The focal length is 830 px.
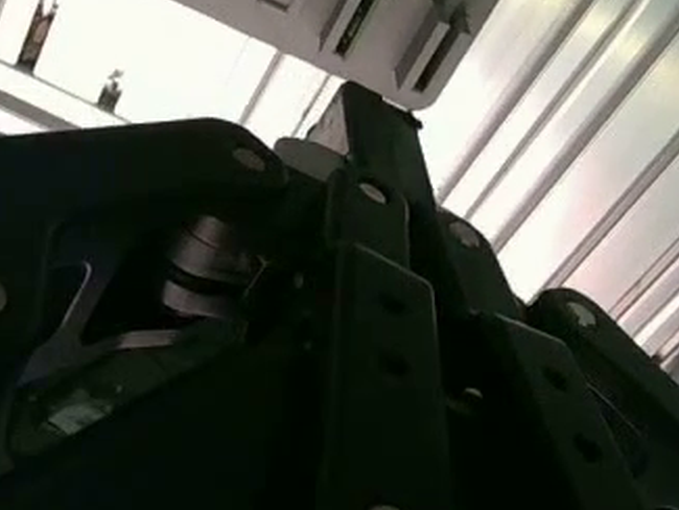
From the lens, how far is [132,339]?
107 millimetres

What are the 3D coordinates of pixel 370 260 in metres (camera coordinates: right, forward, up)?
(0.004, 0.102, -0.001)

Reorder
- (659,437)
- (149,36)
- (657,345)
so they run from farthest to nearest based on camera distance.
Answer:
(657,345)
(149,36)
(659,437)

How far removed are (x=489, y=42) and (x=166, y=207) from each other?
28.0 cm

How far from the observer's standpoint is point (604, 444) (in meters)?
0.092

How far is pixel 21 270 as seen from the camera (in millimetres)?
80

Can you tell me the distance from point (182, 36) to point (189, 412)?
30.4 centimetres

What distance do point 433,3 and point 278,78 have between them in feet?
0.254

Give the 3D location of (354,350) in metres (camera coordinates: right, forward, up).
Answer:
(0.001, 0.086, -0.010)

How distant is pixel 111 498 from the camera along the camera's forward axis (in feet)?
0.222

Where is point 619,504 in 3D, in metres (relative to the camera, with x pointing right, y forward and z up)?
(0.027, 0.083, -0.024)

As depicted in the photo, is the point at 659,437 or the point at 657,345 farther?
the point at 657,345

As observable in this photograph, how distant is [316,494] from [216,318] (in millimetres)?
50

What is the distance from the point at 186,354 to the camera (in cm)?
10.7

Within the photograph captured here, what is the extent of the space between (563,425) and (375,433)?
0.98 inches

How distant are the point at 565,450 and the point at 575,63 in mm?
304

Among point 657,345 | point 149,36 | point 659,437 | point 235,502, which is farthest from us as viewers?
point 657,345

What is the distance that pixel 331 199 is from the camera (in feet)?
0.391

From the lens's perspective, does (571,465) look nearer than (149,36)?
Yes

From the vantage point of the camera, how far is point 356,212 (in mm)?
117

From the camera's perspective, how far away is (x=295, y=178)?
0.409 ft

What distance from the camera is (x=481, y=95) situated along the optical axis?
370 millimetres

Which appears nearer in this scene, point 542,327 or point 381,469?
point 381,469
